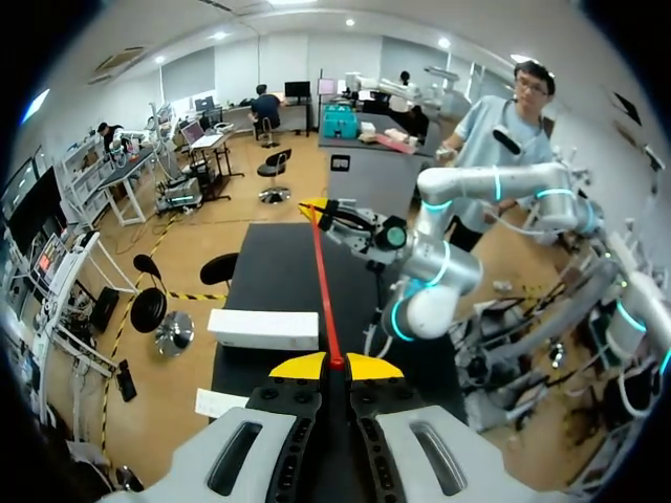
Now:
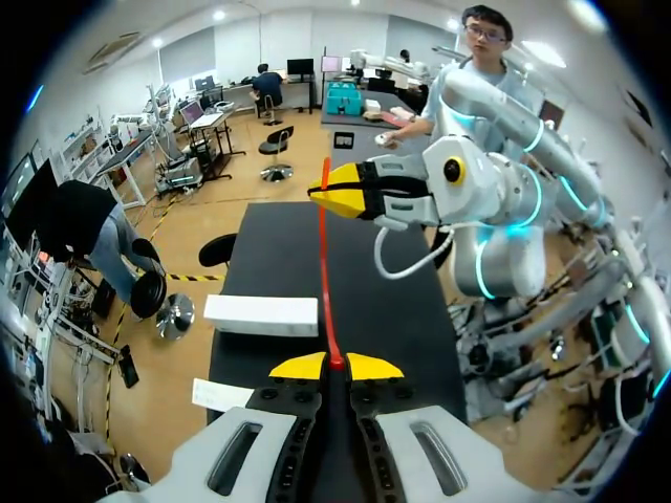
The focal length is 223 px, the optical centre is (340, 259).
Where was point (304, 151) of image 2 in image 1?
[302, 173]
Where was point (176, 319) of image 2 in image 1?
[175, 336]
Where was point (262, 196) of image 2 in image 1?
[261, 217]
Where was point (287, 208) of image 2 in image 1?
[287, 228]
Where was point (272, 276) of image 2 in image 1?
[273, 293]
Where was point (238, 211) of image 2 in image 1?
[238, 231]
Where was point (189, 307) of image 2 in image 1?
[188, 325]
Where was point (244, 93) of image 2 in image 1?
[243, 115]
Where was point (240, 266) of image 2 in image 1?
[242, 284]
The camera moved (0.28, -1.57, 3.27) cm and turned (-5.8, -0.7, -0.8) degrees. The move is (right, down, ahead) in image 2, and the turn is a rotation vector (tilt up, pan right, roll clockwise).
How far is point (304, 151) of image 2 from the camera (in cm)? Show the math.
In image 1: (302, 173)
Lens distortion: too large to triangulate
Estimated depth ≈ 270.9 cm
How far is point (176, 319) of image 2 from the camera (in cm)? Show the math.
In image 1: (175, 336)
Lens distortion: too large to triangulate
Estimated depth ≈ 125.0 cm
